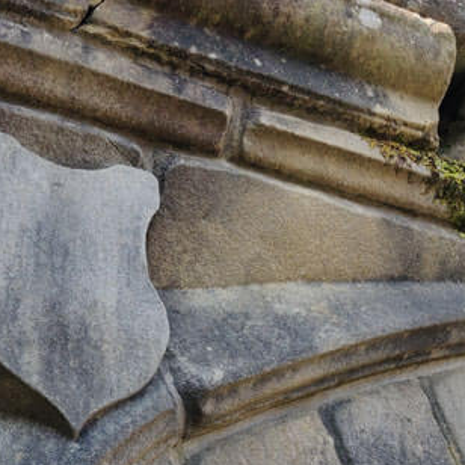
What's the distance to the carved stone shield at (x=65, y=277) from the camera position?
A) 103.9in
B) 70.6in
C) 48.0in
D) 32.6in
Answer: B
